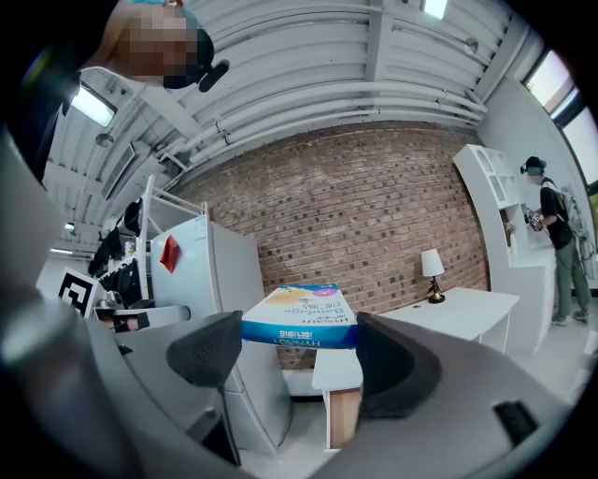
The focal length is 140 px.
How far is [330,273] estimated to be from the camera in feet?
3.435

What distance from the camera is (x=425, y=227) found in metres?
0.980

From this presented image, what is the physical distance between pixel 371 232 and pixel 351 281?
1.346 ft

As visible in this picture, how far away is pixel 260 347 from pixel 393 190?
5.157 feet

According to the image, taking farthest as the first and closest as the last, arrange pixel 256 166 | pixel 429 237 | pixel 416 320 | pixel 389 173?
pixel 256 166 > pixel 389 173 > pixel 429 237 > pixel 416 320

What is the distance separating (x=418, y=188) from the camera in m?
1.033

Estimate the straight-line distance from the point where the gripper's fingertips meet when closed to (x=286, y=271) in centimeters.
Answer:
101.4

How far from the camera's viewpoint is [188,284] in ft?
1.739

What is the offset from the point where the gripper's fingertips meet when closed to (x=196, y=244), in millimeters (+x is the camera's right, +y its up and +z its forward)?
(-461, 35, 446)

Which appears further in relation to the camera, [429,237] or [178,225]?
[429,237]

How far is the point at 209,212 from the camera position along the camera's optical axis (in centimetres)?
129.4

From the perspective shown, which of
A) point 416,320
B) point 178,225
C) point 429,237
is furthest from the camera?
point 429,237

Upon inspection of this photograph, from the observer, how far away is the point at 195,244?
0.553 m

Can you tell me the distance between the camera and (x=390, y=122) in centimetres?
117.4

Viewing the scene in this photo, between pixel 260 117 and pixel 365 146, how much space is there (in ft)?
3.486

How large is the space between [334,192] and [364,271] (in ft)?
2.262

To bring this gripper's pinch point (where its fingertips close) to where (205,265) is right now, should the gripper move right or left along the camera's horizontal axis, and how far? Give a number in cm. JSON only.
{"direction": "left", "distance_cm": 40.2}

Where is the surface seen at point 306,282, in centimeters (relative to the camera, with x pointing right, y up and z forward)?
(4.0, -32.0, 106.4)

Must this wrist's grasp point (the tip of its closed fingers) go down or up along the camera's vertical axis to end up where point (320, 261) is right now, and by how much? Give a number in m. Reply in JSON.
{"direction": "down", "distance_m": 0.108}

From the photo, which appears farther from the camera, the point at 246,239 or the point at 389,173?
the point at 389,173

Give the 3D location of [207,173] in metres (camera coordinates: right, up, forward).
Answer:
(-1.088, 0.786, 1.392)

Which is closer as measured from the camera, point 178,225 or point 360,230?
point 178,225

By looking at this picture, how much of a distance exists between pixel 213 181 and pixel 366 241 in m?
1.648

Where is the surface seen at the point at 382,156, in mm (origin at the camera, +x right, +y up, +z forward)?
(781, 801, 1124)

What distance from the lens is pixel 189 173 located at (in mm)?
1377

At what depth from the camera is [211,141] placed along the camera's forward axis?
3.730ft

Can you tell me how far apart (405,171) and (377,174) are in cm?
29.5
